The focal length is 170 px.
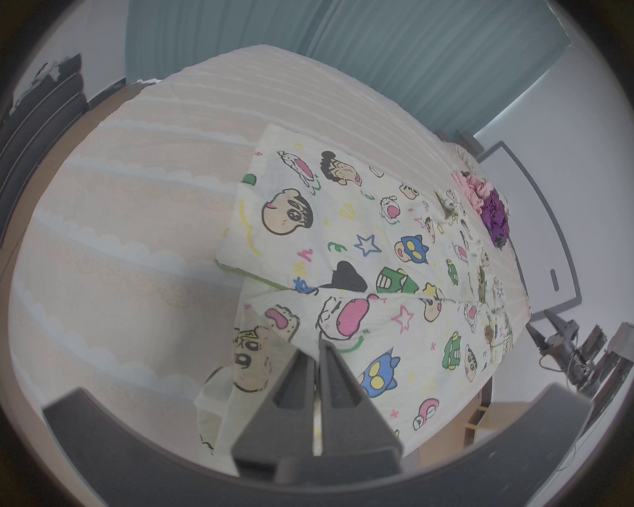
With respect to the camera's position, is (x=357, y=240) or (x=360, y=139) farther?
(x=360, y=139)

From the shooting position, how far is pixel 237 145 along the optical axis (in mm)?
164

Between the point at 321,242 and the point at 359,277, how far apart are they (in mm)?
46

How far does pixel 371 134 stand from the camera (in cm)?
33.9

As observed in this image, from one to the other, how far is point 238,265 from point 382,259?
0.432 ft

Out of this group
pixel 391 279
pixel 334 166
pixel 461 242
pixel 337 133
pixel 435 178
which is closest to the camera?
pixel 391 279

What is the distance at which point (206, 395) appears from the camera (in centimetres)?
7.3

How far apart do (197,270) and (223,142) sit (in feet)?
0.488

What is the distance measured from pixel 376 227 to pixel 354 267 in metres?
0.064

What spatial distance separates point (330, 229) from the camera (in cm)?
15.8

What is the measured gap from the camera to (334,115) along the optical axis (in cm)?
30.5

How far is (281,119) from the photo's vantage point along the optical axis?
22.0 centimetres

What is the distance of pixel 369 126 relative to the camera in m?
0.360

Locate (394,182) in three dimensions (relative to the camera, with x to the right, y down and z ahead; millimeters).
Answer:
(127, -116, 253)

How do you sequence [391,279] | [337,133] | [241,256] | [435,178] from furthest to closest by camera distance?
[435,178] > [337,133] > [391,279] > [241,256]

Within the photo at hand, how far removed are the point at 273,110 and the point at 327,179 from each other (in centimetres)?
17.4

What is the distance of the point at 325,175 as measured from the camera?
0.192m

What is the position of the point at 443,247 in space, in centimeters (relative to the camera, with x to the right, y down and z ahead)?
(22.6, -1.0, 26.3)

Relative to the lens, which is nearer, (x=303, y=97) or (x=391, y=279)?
(x=391, y=279)

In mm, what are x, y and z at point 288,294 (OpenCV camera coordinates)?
(-19, 27, 111)

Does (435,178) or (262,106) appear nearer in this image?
(262,106)

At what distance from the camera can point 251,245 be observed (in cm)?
11.5

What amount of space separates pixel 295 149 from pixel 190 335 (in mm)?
218
